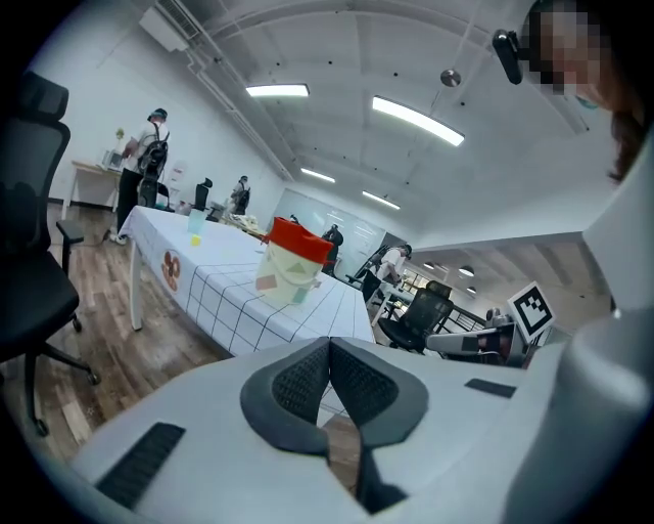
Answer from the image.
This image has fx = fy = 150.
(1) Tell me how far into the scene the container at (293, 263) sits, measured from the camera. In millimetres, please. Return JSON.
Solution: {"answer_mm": 396}
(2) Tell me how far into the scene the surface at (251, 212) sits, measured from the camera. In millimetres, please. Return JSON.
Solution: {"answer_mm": 4982}
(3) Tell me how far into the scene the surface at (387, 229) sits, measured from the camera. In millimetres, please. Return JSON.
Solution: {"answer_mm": 5410}
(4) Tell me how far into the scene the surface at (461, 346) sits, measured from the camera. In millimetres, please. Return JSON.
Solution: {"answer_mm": 151}
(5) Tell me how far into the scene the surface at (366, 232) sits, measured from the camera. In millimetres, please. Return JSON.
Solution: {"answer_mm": 5516}
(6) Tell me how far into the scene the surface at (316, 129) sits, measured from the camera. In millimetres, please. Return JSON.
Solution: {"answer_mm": 3591}
